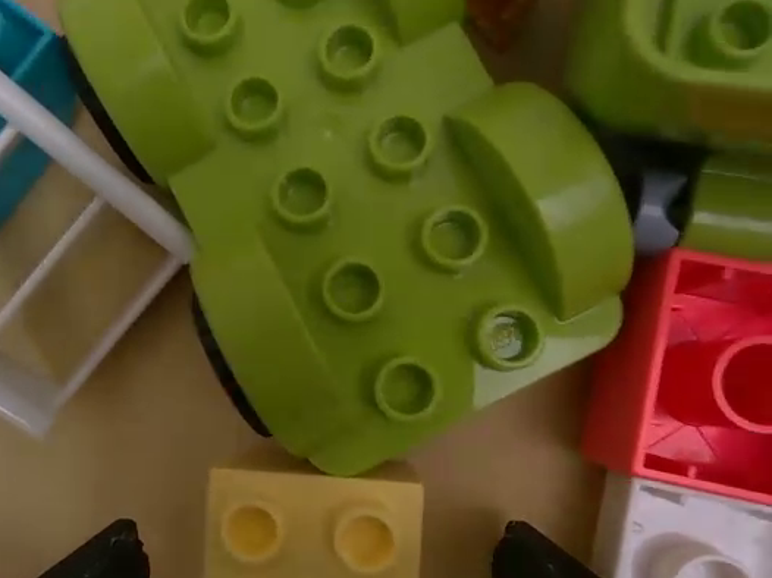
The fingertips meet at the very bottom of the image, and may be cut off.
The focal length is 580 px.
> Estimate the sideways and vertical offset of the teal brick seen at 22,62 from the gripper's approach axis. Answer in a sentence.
The alignment correction needed for the teal brick seen at 22,62 in the gripper frame is 5.1 cm to the left and 7.4 cm up.
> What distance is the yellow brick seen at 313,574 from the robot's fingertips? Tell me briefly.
roughly 0.8 cm
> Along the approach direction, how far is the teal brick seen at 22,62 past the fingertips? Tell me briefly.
Roughly 3.9 cm.
